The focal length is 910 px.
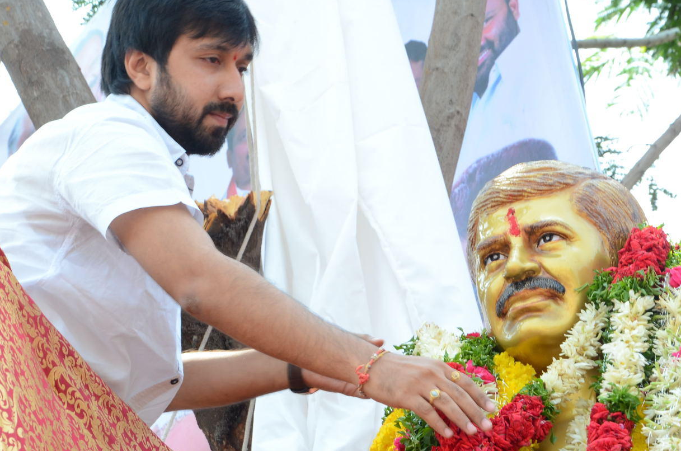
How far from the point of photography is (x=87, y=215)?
1.79m

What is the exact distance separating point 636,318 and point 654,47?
13.4 feet

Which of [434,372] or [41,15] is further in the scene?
[41,15]

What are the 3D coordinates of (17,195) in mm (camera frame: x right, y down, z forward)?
(-705, -65, 2001)

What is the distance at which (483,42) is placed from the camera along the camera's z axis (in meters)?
5.10

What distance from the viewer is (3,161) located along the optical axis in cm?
642

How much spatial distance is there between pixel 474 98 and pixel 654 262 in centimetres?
314

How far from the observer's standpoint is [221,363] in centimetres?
232

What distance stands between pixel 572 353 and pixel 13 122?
5.40m

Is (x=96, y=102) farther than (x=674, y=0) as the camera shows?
No

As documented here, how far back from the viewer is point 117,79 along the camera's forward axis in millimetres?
2331

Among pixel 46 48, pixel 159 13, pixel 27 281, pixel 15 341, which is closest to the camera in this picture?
pixel 15 341

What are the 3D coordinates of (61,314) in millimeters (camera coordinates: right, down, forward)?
(-588, 189, 1930)

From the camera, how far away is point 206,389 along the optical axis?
90.7 inches

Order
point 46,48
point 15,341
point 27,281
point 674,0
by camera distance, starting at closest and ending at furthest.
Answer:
point 15,341
point 27,281
point 46,48
point 674,0

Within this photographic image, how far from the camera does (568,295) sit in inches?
79.4

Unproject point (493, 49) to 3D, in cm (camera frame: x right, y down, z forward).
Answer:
(85, -98, 508)

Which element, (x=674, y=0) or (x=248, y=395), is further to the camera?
(x=674, y=0)

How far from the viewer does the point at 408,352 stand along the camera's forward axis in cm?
222

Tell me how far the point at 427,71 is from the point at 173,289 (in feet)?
7.23

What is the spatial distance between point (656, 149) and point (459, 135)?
1.79 metres

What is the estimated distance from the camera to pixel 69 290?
1911mm

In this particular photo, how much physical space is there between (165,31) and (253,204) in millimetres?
951
